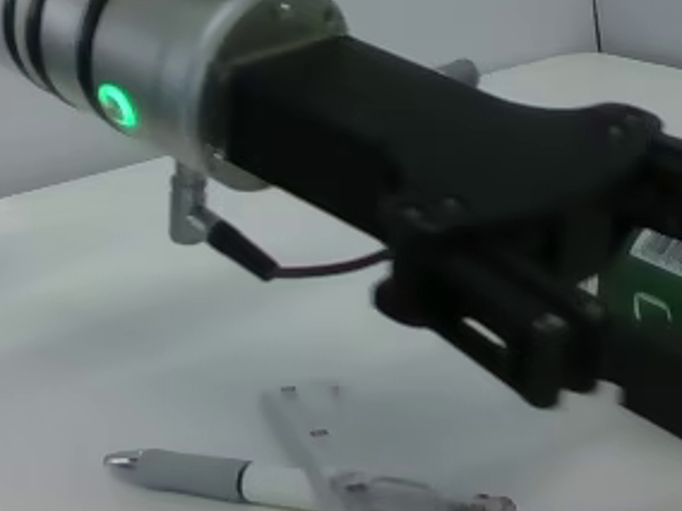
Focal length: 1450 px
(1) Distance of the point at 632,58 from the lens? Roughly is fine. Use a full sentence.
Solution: As far as I can tell, the point at 632,58 is 0.93 metres from the camera.
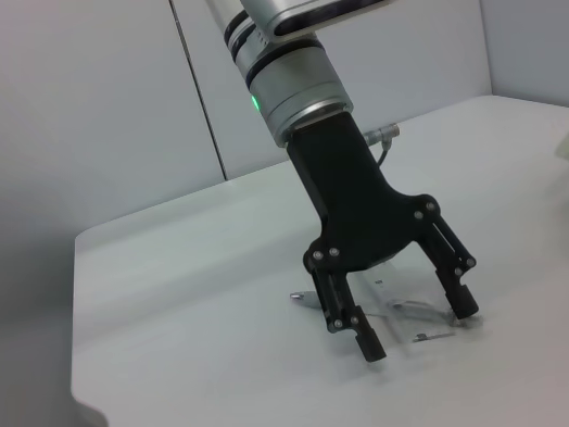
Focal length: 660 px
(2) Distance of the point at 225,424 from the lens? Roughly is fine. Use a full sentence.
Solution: As far as I can tell, the point at 225,424 is 0.39 metres from the camera.
